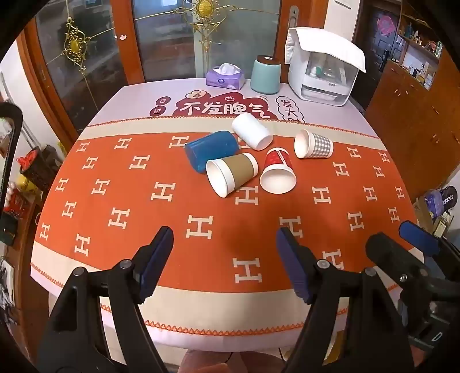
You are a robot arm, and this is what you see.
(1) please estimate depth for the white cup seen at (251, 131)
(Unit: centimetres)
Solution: About 40.5 centimetres.
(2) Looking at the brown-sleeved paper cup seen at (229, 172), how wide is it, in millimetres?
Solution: I'd put it at 63 millimetres.
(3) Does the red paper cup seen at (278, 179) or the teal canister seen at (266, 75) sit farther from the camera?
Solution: Farther: the teal canister
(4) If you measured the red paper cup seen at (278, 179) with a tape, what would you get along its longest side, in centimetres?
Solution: I make the red paper cup seen at (278, 179) about 9.5 centimetres.
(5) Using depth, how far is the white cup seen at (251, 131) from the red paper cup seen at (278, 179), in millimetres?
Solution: 136 millimetres
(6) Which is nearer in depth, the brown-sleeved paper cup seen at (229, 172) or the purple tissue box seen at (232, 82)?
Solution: The brown-sleeved paper cup, it seems.
